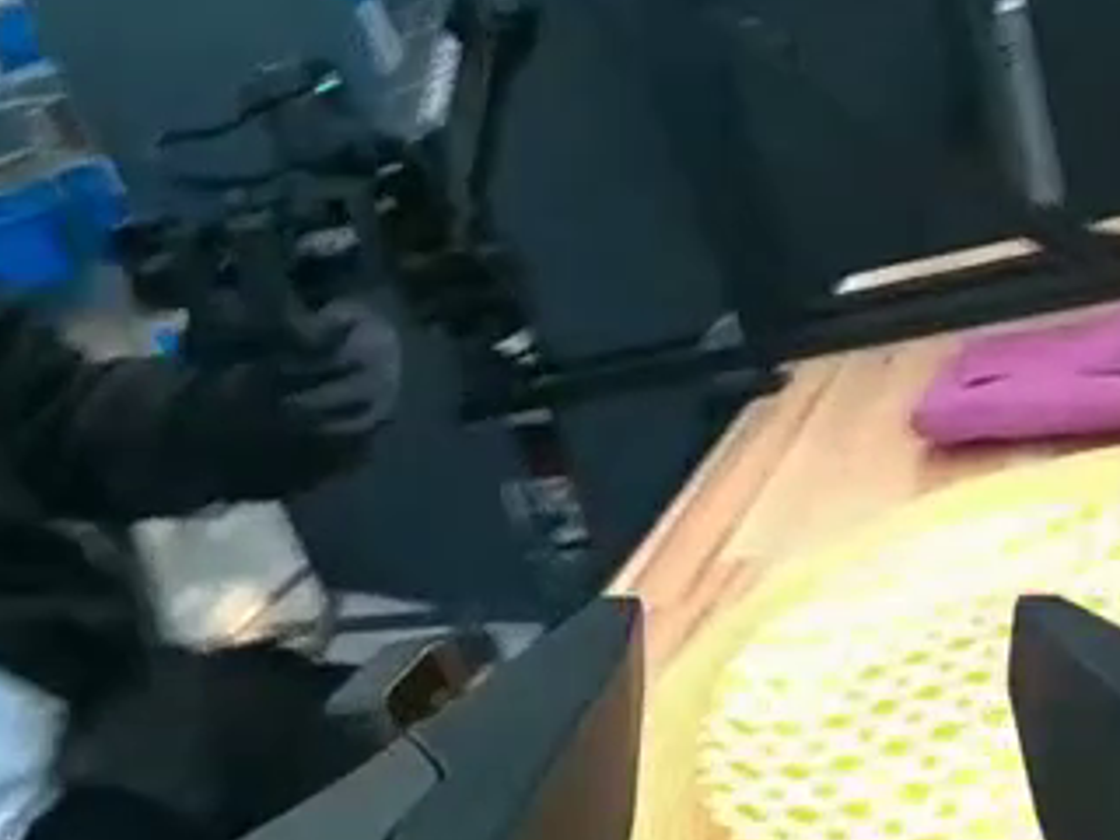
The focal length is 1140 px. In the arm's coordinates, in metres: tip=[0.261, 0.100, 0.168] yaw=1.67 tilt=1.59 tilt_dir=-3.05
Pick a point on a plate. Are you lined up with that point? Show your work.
Plate: pixel (939, 722)
Going straight down, the gripper lands: below the picture
Error right in the picture ≈ 0.012 m
Error up in the picture ≈ 0.223 m
Picture right, in the arm's axes = (cos(yaw), sin(yaw)) = (cos(1.67), sin(1.67)) = (-0.099, 0.995)
Picture up, in the arm's axes = (-sin(yaw), cos(yaw)) = (-0.995, -0.099)
Move = error right × picture right + error up × picture up = 0.012 × (-0.099, 0.995) + 0.223 × (-0.995, -0.099) = (-0.223, -0.010) m
New position = tip + move = (0.261, 0.100) + (-0.223, -0.010) = (0.038, 0.090) m
Length of the move = √((-0.223)² + (-0.010)²) = 0.223 m
Lined up (within 0.02 m)? 0.223 ≥ 0.02, so no
